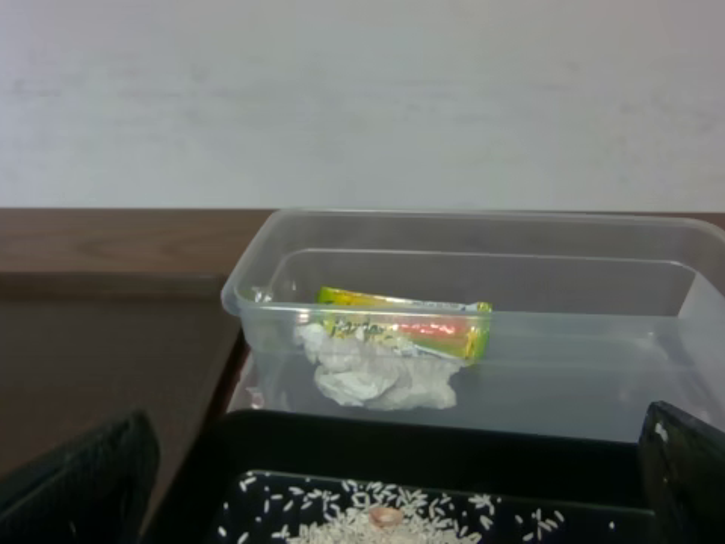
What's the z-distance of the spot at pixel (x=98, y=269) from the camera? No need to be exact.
50cm.
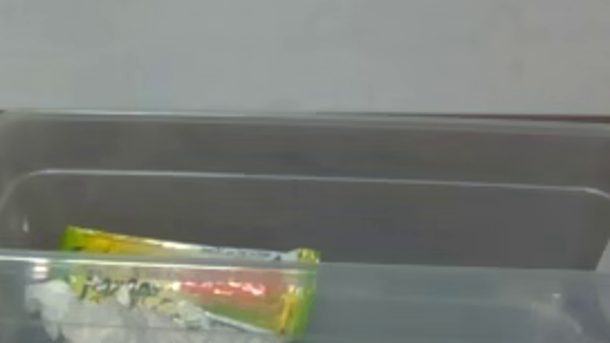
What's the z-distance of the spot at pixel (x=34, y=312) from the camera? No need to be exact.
27cm.
